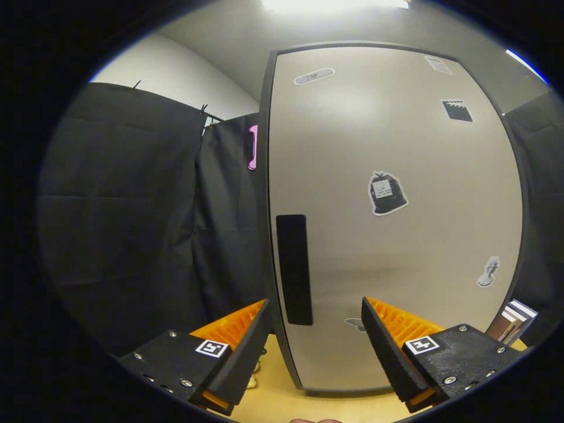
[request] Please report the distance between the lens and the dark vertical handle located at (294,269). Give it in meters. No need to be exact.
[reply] about 0.22 meters
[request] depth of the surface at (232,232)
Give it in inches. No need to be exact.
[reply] about 39 inches
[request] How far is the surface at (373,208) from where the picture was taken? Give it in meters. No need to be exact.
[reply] about 0.19 meters
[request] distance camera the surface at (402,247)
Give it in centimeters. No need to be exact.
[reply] about 17 centimeters
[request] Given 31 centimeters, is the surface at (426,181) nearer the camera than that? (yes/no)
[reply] yes
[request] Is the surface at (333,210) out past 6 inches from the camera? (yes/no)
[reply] yes
